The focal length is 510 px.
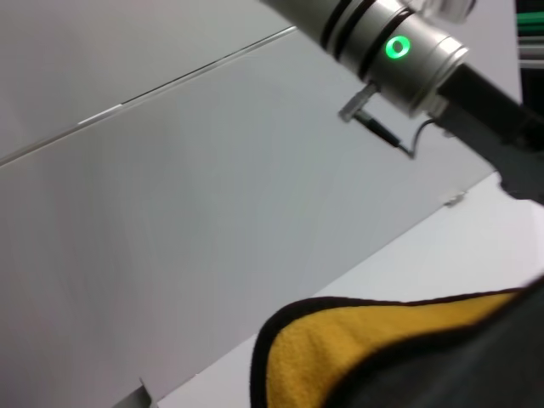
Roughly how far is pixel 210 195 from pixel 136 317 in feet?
0.569

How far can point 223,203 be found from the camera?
2.081ft

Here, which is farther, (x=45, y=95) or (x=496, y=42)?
(x=496, y=42)

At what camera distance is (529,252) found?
29.19 inches

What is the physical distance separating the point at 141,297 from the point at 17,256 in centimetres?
15.1

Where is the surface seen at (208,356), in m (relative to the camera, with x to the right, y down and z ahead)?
(-0.096, 0.209, 0.715)

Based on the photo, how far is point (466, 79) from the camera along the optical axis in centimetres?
29.6

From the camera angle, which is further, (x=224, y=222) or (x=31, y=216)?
(x=224, y=222)

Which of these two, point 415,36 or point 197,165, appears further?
point 197,165

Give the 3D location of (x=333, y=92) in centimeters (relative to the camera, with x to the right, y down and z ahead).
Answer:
(7.2, -14.6, 66.3)

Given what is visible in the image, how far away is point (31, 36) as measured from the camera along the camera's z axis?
0.458m

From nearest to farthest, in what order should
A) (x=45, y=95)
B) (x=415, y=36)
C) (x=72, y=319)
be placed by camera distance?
(x=415, y=36) < (x=45, y=95) < (x=72, y=319)

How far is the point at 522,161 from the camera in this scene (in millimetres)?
290

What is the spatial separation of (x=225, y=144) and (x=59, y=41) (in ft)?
0.677

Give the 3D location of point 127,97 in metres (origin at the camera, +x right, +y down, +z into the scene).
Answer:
(-0.152, -0.109, 0.524)

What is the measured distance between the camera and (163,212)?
0.594 metres

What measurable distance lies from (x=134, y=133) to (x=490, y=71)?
581 millimetres

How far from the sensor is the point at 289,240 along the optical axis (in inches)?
28.15

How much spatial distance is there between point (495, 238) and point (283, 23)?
45.1 cm

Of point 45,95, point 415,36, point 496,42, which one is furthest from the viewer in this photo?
point 496,42

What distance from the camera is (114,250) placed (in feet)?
1.901

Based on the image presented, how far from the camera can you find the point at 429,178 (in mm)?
829
